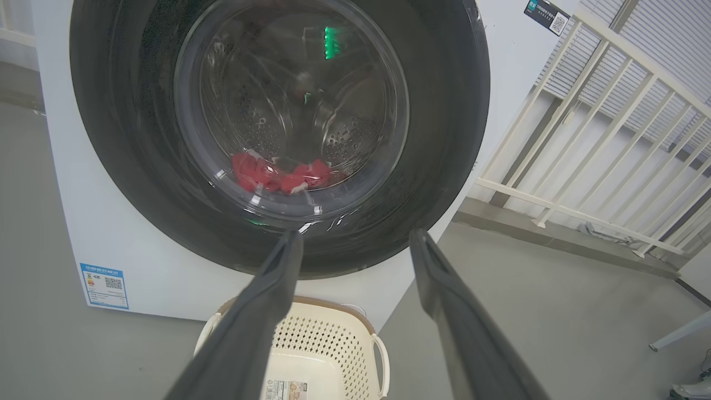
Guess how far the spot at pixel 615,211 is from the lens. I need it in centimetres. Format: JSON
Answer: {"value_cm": 183.8}
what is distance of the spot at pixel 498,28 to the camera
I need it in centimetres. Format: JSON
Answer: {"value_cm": 32.9}
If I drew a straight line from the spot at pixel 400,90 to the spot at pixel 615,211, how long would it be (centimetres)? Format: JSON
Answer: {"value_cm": 232.4}
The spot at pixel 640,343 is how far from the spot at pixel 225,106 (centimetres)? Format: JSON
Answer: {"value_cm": 178.0}
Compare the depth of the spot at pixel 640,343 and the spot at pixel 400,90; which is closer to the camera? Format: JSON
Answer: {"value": "spot at pixel 400,90"}
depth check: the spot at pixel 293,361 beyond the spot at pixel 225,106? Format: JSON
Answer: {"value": true}
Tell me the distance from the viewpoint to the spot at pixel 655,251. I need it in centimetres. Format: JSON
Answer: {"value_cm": 205.9}
